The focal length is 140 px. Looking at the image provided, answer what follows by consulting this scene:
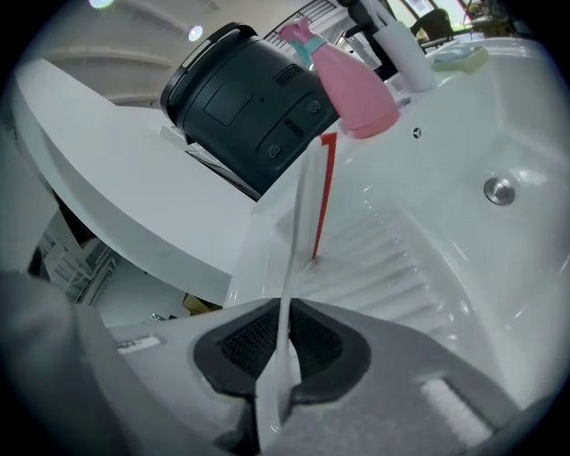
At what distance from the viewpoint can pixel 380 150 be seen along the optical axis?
0.445 feet

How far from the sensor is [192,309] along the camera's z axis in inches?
42.00

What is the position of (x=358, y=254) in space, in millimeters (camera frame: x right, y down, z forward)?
(56, 20, 97)

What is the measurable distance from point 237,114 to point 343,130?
403 millimetres

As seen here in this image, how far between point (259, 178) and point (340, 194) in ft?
1.53

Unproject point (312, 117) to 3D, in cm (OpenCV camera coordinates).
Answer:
(10.4, -41.9, 43.9)

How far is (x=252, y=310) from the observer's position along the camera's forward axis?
0.08 m

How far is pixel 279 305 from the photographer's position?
9.6 cm

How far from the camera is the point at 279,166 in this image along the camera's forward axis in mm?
518

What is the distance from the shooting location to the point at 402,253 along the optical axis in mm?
74

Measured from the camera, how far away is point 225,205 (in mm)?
301

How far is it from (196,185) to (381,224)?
1.094 ft

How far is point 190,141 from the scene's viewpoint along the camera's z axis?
494 millimetres

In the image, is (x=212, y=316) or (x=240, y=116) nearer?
(x=212, y=316)

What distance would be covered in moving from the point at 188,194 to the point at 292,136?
418 millimetres

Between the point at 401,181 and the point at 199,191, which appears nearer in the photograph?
the point at 401,181

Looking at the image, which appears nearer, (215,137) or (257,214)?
(257,214)

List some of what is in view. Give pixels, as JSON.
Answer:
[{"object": "sink", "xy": [506, 270]}]
